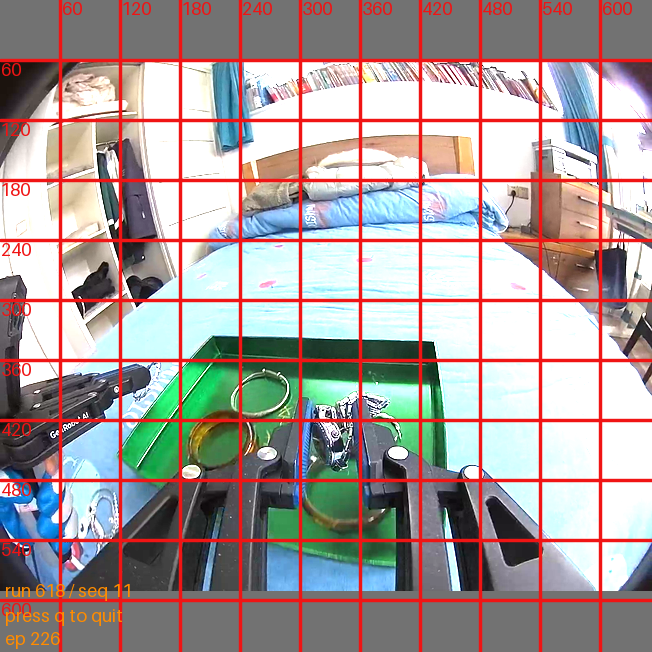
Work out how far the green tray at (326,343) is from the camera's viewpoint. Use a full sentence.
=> As far as I can tell, the green tray at (326,343) is 294 mm from the camera.
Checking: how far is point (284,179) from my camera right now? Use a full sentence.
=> Seen from the camera, point (284,179) lies at a depth of 1147 mm.
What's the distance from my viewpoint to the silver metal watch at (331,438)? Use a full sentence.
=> The silver metal watch at (331,438) is at a depth of 106 mm.
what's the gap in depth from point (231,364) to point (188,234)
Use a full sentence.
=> Relative to the camera, point (188,234) is deeper than point (231,364) by 1028 mm.
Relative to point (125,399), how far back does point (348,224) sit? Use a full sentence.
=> The depth gap between point (125,399) and the farther point (348,224) is 781 mm.
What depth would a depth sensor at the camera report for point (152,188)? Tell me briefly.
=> Point (152,188) appears at a camera distance of 990 mm.
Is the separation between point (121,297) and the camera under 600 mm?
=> no
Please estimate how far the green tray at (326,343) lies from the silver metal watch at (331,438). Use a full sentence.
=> The real-world distance between the green tray at (326,343) and the silver metal watch at (331,438) is approximately 193 mm.
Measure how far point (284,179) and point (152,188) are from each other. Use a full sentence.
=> Taking depth into account, point (284,179) and point (152,188) are 811 mm apart.
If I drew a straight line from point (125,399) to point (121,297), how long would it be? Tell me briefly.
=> From point (125,399) to point (121,297) it is 1192 mm.
